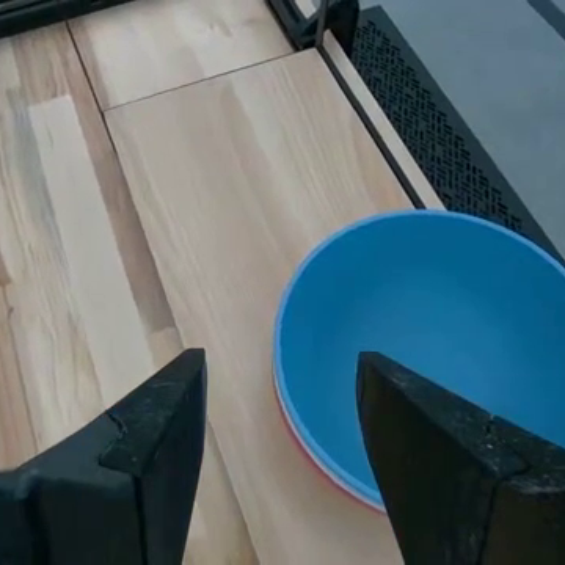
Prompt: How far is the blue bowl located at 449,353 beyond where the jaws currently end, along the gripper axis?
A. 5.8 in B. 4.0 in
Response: A

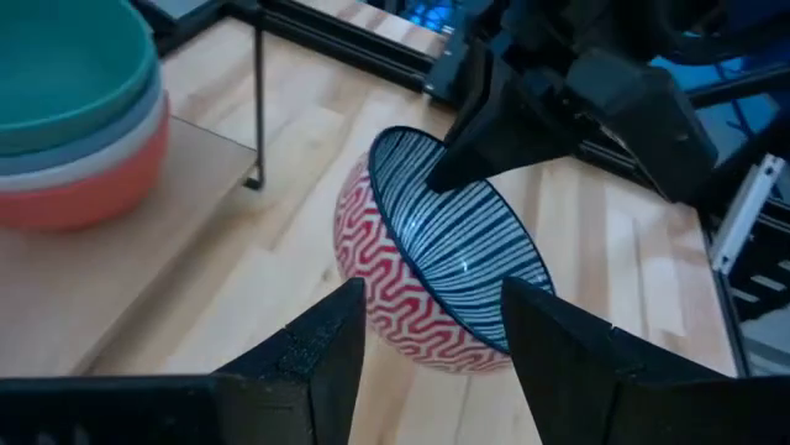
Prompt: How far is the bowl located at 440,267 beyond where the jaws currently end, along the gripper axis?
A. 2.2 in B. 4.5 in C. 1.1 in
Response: B

